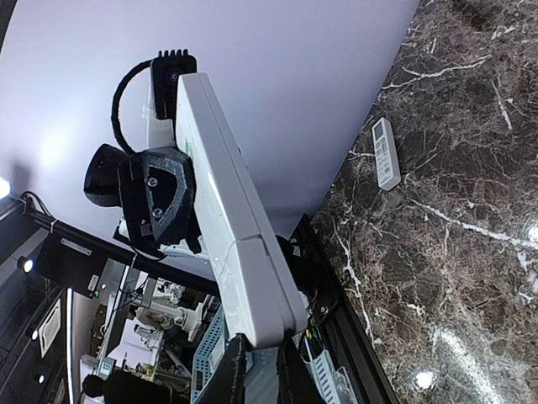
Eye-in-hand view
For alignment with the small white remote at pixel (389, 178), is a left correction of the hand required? no
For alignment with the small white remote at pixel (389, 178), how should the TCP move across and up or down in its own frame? Shift 7.7 in right and 2.2 in down.
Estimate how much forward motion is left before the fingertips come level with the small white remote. Still 12.8 in.
